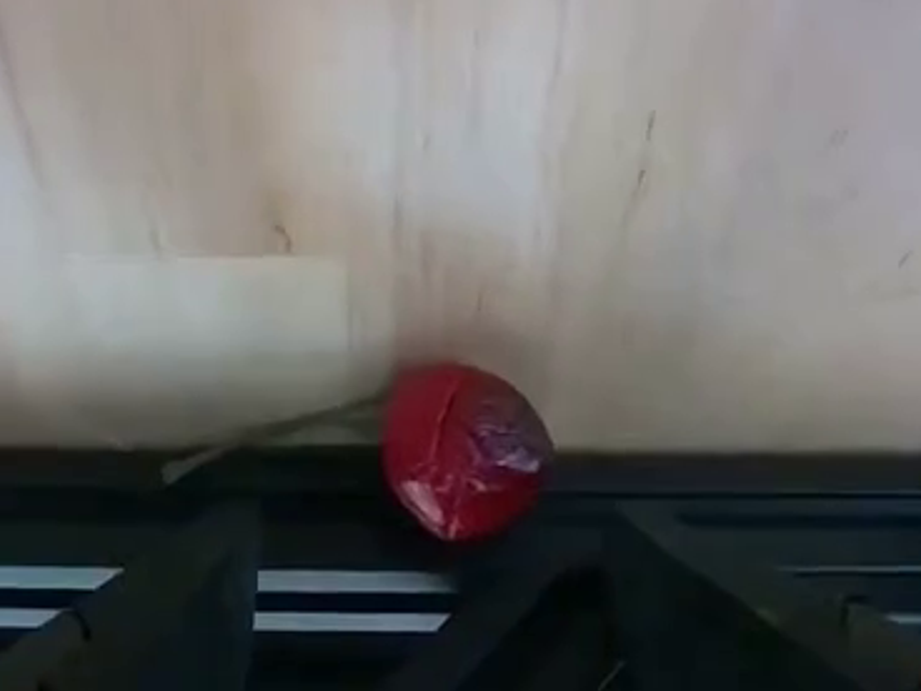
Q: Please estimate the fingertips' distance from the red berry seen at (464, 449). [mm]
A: 13
